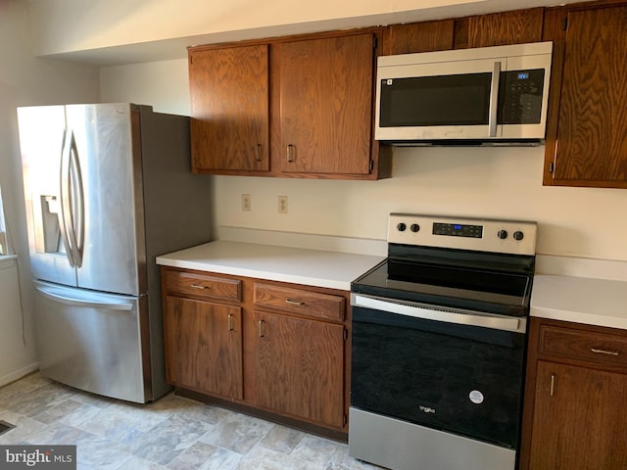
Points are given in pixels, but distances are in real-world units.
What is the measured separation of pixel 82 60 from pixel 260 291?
204 cm

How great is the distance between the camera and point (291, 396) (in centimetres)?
234

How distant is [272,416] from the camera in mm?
2510

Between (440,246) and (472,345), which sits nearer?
(472,345)

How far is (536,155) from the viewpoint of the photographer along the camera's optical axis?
7.22ft

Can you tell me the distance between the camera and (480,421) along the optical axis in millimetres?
1896

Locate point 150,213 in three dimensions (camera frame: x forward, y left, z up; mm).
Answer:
(2512, 872, 113)

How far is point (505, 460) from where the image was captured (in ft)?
6.15

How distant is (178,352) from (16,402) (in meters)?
1.00

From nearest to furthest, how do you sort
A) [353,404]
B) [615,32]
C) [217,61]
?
[615,32] → [353,404] → [217,61]

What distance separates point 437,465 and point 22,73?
316cm

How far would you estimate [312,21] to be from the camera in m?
2.11

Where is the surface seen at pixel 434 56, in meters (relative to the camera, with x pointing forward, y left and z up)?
(1.99, -0.51, 0.76)

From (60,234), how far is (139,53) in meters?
1.17

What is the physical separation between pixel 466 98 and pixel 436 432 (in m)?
1.40

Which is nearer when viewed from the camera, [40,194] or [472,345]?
[472,345]

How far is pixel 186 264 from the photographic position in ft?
8.18

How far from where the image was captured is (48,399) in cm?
274

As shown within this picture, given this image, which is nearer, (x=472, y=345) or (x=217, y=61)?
(x=472, y=345)

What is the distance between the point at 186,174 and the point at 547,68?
6.27ft

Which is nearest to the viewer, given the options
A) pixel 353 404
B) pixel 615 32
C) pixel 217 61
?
pixel 615 32

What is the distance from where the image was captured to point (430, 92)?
2010 mm

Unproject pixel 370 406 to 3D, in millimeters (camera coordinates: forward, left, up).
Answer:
(2111, -258, -773)
